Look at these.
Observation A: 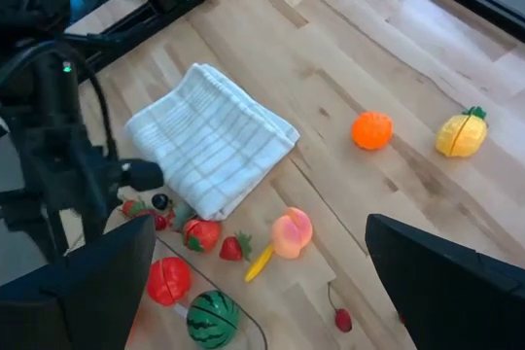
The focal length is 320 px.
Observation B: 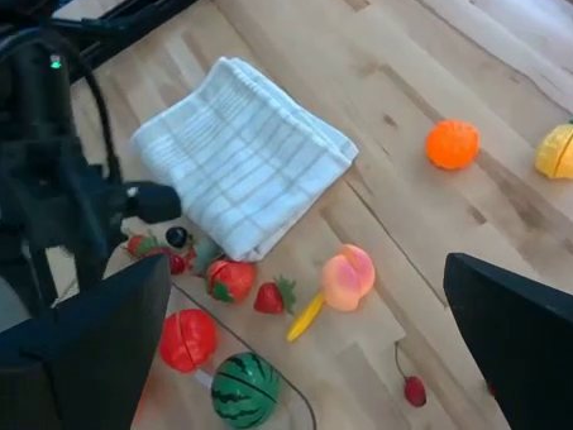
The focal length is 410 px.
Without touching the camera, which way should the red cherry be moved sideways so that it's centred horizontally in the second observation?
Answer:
Left
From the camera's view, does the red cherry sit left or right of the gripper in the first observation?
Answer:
Right
